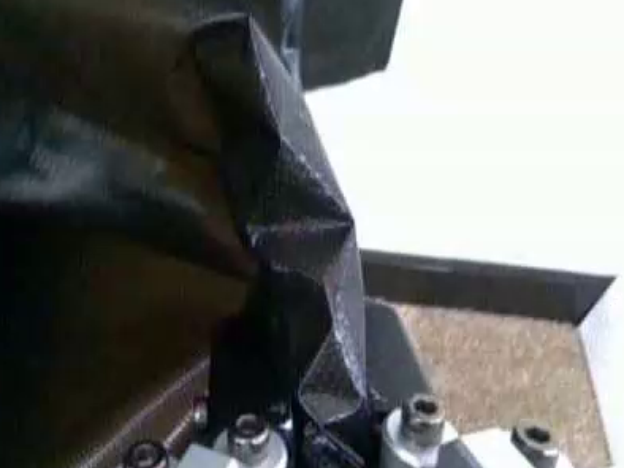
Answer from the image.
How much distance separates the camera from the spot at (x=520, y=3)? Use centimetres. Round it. 31 centimetres
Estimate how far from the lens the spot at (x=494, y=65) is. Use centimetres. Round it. 33 centimetres
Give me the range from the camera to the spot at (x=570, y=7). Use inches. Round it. 12 inches
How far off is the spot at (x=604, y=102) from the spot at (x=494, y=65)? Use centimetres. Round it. 7 centimetres
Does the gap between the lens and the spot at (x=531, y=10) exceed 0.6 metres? no
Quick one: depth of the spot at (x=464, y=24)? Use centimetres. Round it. 31 centimetres
